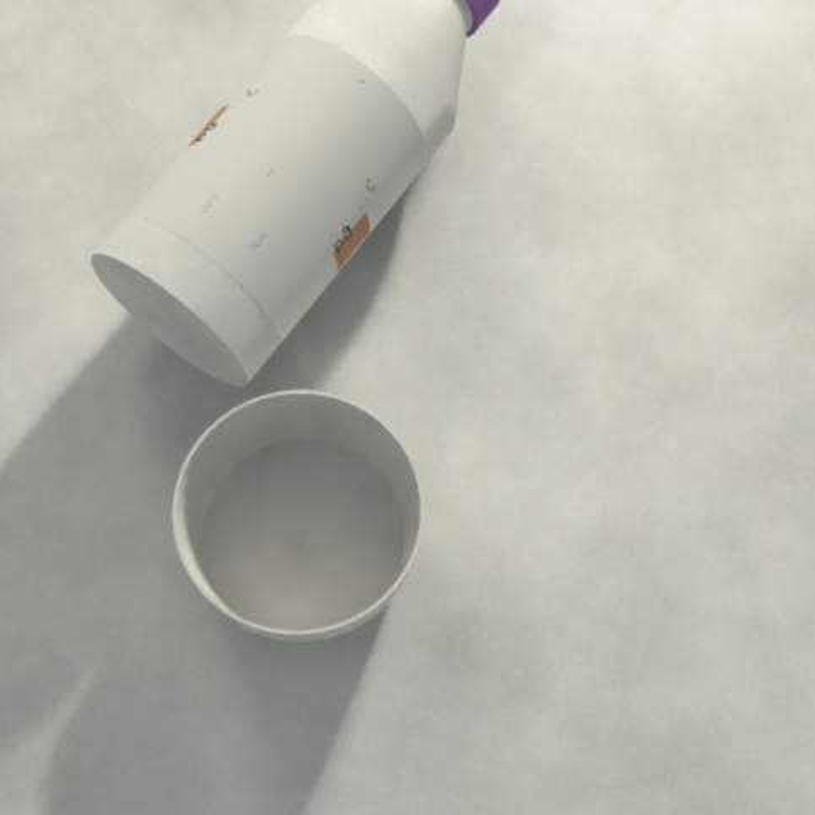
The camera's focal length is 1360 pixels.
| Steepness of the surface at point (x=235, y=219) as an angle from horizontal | 12 degrees |
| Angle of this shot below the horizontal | 71 degrees |
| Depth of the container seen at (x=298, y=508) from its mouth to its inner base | 32 mm |
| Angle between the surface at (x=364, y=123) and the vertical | 58 degrees |
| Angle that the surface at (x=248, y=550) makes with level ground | 0 degrees |
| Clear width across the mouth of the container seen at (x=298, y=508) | 68 mm |
